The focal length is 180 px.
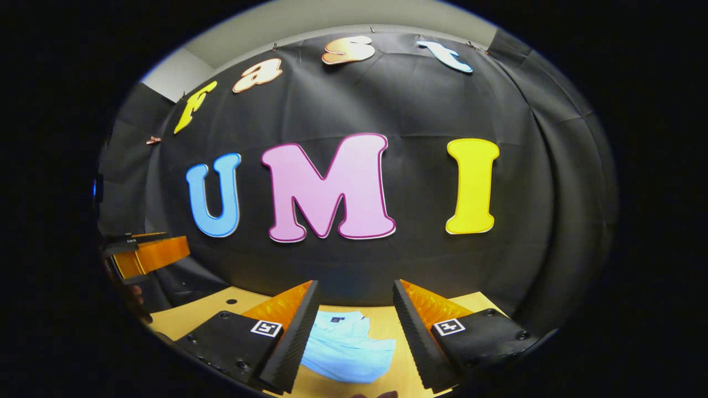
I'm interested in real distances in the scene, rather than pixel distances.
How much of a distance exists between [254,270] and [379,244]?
45.3 cm

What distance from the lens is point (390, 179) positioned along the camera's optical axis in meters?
0.436

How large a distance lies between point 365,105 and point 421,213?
0.373m

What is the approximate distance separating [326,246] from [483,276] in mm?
555

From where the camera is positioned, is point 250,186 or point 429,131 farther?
point 250,186

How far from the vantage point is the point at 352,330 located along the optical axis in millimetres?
387

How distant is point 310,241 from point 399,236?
0.245m

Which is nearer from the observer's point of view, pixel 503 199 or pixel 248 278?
pixel 503 199

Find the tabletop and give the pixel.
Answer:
[193,317]

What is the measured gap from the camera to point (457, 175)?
415 millimetres

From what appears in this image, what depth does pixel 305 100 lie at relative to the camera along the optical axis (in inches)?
17.48

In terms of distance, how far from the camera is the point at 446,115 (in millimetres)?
398

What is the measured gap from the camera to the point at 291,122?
1.475 feet

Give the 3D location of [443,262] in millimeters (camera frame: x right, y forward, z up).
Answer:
(265, 454, -198)

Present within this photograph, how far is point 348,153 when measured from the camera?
437 millimetres

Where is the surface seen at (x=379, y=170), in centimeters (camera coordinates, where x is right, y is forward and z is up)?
(6.4, 43.6, 9.5)

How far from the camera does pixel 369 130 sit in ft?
1.416

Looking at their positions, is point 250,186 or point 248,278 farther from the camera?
point 248,278
